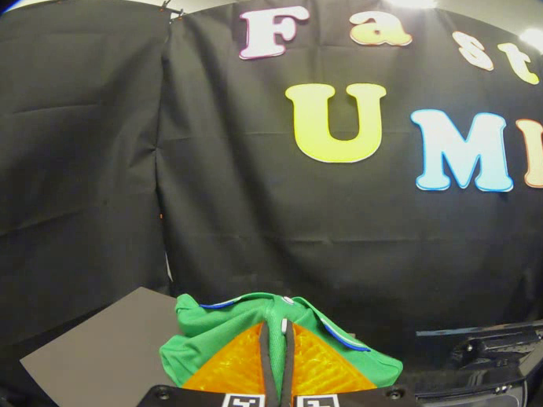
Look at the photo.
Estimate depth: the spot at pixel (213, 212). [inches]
35.7 in.
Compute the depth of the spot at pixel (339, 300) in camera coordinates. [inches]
32.8 in.
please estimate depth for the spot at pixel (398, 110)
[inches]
28.7 in.
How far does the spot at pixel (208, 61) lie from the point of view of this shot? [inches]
32.4 in.
